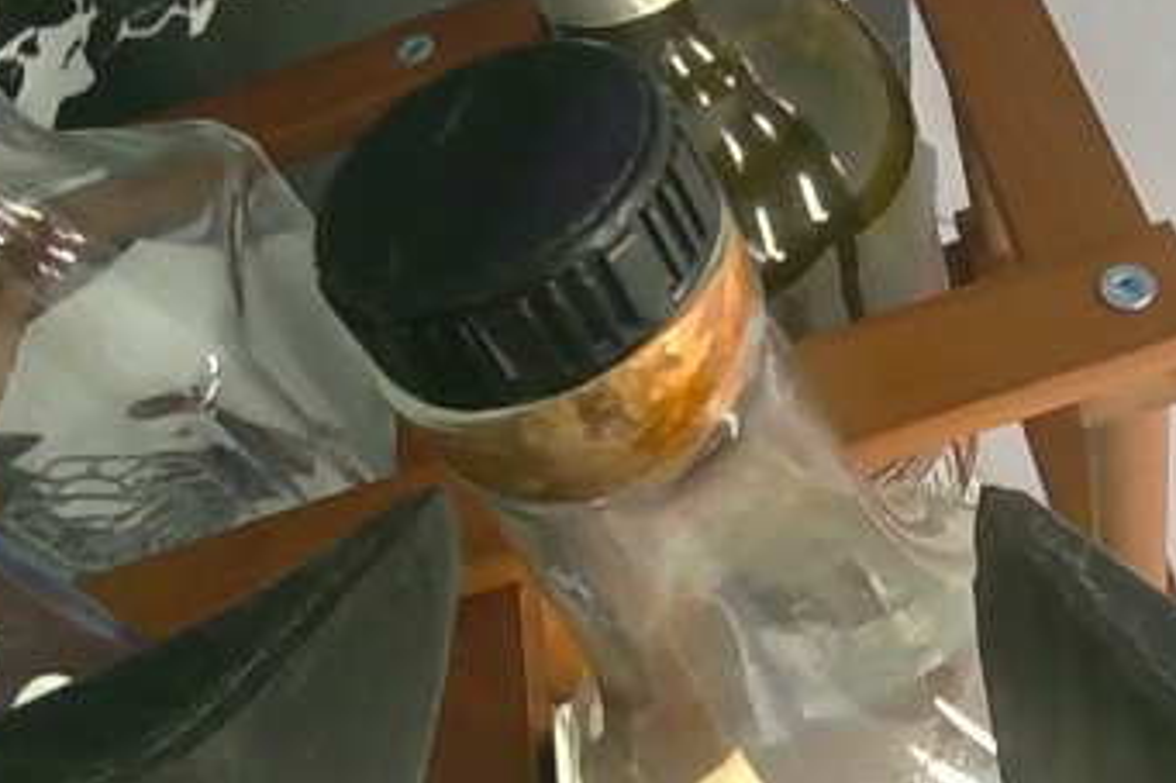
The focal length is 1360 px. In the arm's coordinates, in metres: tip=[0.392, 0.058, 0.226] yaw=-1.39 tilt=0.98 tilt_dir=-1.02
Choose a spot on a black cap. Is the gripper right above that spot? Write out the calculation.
Black cap: at (525, 222)
Going straight down, the gripper lands at: (709, 510)
Error right in the picture ≈ -0.037 m
Error up in the picture ≈ 0.055 m
Picture right, in the arm's axes = (cos(yaw), sin(yaw)) = (cos(-1.39), sin(-1.39)) = (0.180, -0.984)
Picture up, in the arm's axes = (-sin(yaw), cos(yaw)) = (0.984, 0.180)
Move = error right · picture right + error up · picture up = -0.037 · (0.180, -0.984) + 0.055 · (0.984, 0.180) = (0.047, 0.046) m
Target = tip + move = (0.392, 0.058) + (0.047, 0.046) = (0.439, 0.104) m
Distance to move = √(0.047² + 0.046²) = 0.066 m
Lined up (within 0.02 m)? 0.066 ≥ 0.02, so no
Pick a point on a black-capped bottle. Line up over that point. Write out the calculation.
Black-capped bottle: at (118, 370)
Going straight down, the gripper lands at: (709, 510)
Error right in the picture ≈ -0.006 m
Error up in the picture ≈ -0.022 m, ignoring height (the point only appears above the landing spot because of the viewpoint)
Picture right, in the arm's axes = (cos(yaw), sin(yaw)) = (cos(-1.39), sin(-1.39)) = (0.180, -0.984)
Picture up, in the arm's axes = (-sin(yaw), cos(yaw)) = (0.984, 0.180)
Move = error right · picture right + error up · picture up = -0.006 · (0.180, -0.984) + (-0.022) · (0.984, 0.180) = (-0.023, 0.002) m
Target = tip + move = (0.392, 0.058) + (-0.023, 0.002) = (0.369, 0.060) m
Distance to move = √((-0.023)² + 0.002²) = 0.023 m
Lined up before moving (within 0.02 m)? 0.023 ≥ 0.02, so no
